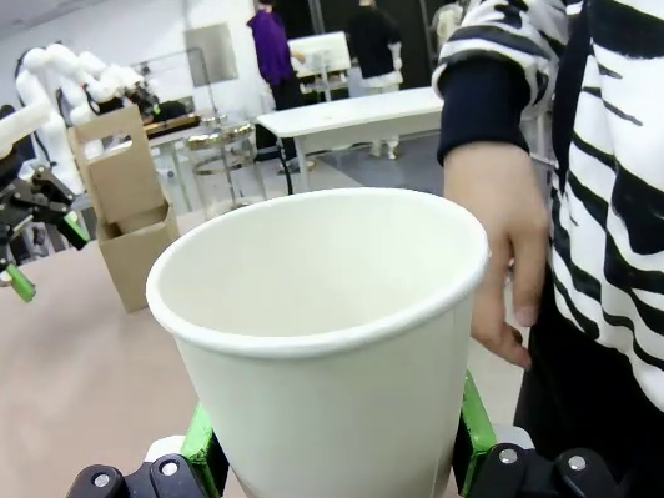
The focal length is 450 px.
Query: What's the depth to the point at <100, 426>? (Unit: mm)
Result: ~327 millimeters
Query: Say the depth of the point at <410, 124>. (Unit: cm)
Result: ~157.5 centimeters
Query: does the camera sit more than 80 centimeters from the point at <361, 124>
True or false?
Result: true
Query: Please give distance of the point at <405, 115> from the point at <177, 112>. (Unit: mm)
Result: ~1213 millimeters
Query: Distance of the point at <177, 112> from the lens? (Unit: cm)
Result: ~213.4 centimeters
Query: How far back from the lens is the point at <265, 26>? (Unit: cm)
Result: ~376.1 centimeters
